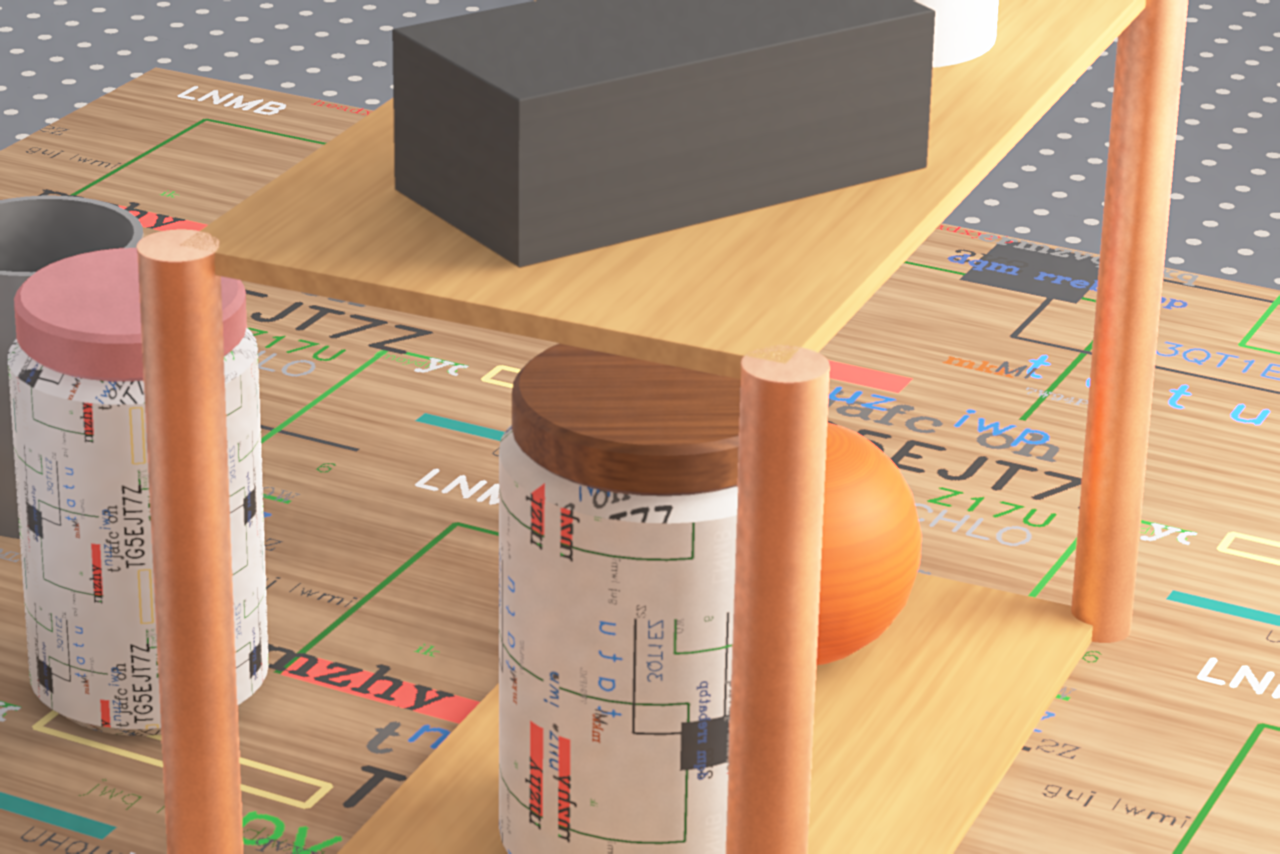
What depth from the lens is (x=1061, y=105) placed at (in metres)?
3.50

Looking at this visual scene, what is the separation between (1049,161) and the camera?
3360mm

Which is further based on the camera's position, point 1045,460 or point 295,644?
point 1045,460

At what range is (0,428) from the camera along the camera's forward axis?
115.6 cm

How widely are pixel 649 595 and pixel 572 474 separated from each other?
0.04 meters

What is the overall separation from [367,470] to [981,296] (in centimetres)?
28.2

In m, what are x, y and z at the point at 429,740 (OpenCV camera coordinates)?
(-0.064, 0.096, 1.059)

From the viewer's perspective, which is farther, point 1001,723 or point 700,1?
point 1001,723

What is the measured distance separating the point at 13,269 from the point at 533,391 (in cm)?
33.0

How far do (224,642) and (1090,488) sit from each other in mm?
335

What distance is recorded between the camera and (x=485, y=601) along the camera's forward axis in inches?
44.85

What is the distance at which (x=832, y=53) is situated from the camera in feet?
2.82

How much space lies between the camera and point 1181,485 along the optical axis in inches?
48.21

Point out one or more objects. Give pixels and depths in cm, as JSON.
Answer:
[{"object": "jar", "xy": [107, 492], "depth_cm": 101.6}]

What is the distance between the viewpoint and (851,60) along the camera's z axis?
863 mm

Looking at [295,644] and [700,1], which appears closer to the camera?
[700,1]

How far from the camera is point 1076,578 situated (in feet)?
3.67

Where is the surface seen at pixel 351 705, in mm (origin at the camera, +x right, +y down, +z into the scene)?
(-90, 87, 1077)
